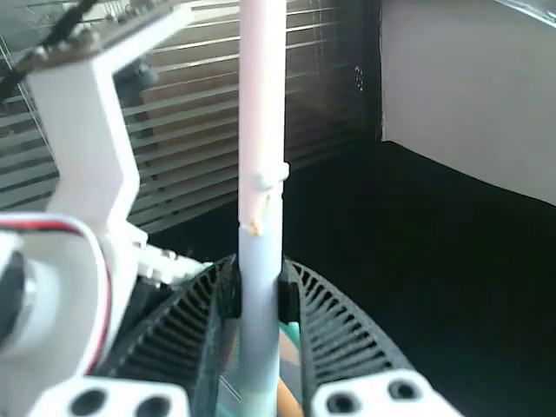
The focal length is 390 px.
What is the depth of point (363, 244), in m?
0.54
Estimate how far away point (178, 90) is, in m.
0.60
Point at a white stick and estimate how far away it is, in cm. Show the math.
Pixel: (263, 169)
Endpoints: (239, 208), (281, 208)
Apparent size = 281 - 239 = 42 px
Physical size: about 1.4 cm
Distance from the camera = focal length * physical size / apparent size = 390 * 1.4 / 42 = 13.0 cm
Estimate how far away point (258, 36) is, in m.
0.11
